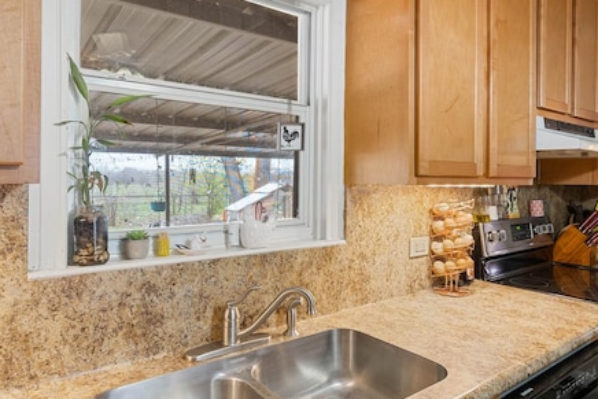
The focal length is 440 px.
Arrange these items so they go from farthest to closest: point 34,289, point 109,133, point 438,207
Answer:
point 438,207
point 109,133
point 34,289

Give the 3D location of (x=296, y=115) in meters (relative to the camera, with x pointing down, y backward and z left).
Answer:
(-0.32, -1.64, 0.01)

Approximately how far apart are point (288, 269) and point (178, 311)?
1.27 feet

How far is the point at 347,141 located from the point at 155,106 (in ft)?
2.32

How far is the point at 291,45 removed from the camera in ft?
5.37

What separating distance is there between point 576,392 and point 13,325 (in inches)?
61.0

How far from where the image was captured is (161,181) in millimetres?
1367

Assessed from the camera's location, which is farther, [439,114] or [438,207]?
[438,207]

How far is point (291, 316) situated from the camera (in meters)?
1.43

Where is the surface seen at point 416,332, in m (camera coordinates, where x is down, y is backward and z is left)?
(0.43, -1.45, -0.38)

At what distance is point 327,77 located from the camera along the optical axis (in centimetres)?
165

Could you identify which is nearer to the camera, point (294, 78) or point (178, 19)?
point (178, 19)

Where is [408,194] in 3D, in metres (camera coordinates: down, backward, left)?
(-0.03, -1.85, -0.46)

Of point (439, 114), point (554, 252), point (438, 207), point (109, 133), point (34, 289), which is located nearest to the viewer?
point (34, 289)

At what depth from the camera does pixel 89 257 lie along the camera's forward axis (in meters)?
1.15

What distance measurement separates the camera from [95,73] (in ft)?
3.97

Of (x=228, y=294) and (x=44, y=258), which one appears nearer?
(x=44, y=258)

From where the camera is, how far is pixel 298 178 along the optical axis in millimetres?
1671

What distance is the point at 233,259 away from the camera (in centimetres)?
137

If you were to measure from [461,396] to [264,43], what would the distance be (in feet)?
4.14

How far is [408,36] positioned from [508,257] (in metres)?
1.42

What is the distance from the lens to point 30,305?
1057mm

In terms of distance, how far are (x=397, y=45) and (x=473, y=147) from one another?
492 mm
